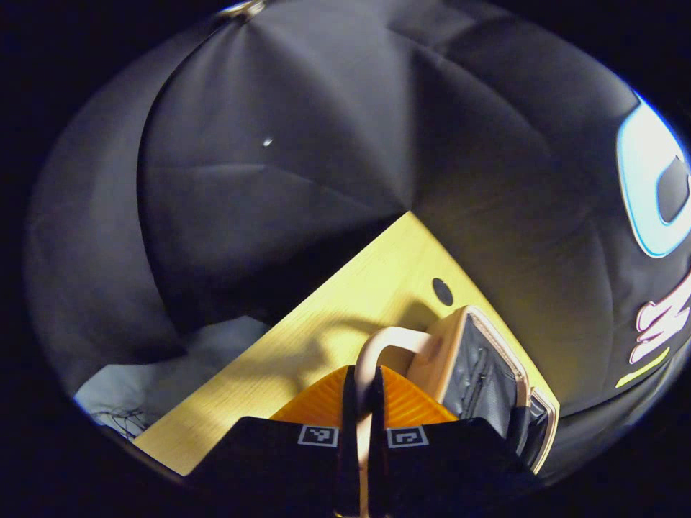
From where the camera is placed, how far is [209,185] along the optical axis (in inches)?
10.70

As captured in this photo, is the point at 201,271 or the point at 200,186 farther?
the point at 201,271

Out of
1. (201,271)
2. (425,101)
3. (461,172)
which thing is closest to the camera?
(425,101)

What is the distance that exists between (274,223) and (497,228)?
36.9 centimetres

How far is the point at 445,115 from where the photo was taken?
0.774 feet

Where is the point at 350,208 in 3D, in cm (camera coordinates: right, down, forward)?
(0.7, -10.0, 39.7)

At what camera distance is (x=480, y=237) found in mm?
346

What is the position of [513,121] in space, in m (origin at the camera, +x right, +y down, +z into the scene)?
(0.208, -0.204, 0.184)

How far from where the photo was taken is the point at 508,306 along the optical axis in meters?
0.385

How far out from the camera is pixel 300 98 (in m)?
0.214

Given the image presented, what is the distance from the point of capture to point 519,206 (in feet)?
0.860

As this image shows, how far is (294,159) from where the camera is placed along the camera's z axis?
11.63 inches

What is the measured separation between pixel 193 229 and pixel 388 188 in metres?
0.326

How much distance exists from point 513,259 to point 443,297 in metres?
0.152

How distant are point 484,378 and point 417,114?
1.321 ft

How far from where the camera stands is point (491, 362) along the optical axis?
222 millimetres

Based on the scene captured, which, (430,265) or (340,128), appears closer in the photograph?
(340,128)

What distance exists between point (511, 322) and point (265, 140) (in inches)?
23.61

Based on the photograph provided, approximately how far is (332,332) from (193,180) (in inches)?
11.25

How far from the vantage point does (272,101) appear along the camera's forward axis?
20.7cm

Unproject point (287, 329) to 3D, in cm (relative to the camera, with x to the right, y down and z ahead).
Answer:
(-5.2, 7.0, 18.9)

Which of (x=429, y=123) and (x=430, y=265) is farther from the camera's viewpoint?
(x=430, y=265)

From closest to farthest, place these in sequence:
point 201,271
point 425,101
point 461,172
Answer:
1. point 425,101
2. point 461,172
3. point 201,271
